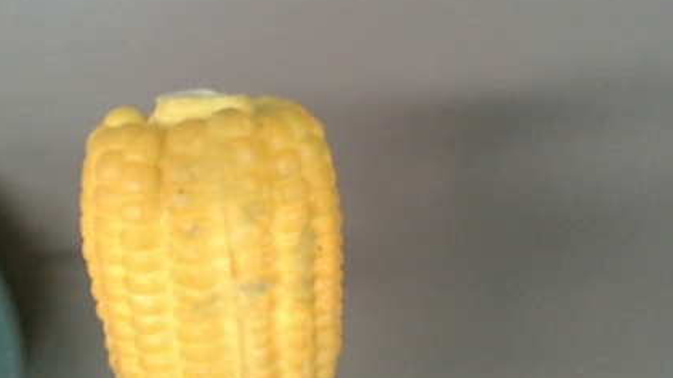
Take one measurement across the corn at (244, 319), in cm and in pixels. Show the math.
True span ≈ 4.7 cm
Edges: (105, 330), (340, 313)
Apparent span = √((340 − 105)² + (330 − 313)²) = 236 px
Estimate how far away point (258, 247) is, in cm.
11.3
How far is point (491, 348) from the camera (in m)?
0.363
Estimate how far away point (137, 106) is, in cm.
33.4
